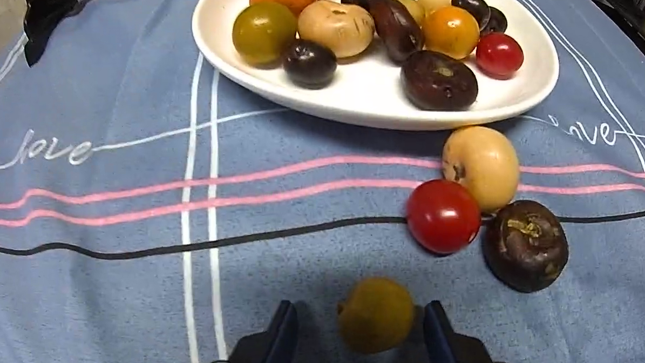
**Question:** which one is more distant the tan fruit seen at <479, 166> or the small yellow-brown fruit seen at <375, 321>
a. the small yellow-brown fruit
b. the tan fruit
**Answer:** b

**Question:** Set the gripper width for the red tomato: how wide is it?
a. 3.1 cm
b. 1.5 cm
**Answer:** a

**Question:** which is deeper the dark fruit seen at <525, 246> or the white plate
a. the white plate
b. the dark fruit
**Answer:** a

